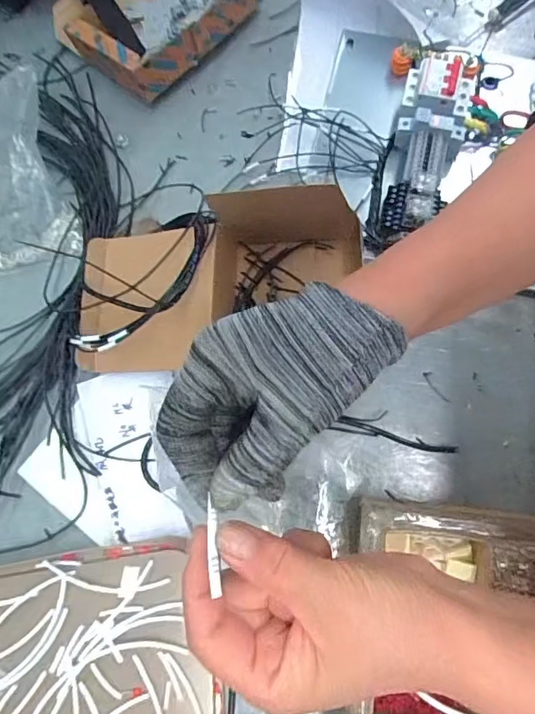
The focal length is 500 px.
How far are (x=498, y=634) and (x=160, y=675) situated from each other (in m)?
0.388

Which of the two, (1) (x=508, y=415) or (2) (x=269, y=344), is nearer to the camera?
(2) (x=269, y=344)

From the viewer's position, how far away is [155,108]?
656mm

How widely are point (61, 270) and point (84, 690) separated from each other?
423 millimetres

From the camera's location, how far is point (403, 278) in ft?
0.768

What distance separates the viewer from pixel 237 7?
645 millimetres

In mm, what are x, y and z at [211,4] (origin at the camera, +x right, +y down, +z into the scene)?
(-79, -502, 669)

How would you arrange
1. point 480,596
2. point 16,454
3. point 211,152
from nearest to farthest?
1. point 480,596
2. point 16,454
3. point 211,152

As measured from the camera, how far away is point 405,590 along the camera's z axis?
23.7 cm

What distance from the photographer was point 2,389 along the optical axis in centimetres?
59.5

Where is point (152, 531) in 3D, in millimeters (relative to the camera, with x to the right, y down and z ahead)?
(-113, 173, 548)

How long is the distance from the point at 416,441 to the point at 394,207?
26.4 cm

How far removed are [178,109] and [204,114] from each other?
3.6 cm

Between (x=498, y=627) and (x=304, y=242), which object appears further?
(x=304, y=242)

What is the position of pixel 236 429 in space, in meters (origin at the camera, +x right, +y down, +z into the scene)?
(-0.014, 0.034, 0.255)

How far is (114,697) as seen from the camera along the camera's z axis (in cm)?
52.4

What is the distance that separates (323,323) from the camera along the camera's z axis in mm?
222

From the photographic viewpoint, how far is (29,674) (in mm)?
538

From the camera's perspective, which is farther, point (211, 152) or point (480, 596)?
point (211, 152)

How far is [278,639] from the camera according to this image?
24.1 cm

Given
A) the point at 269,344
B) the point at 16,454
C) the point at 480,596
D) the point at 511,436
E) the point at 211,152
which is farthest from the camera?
the point at 211,152

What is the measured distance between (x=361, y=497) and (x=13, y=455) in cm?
37.5

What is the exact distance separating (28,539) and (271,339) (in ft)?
1.509
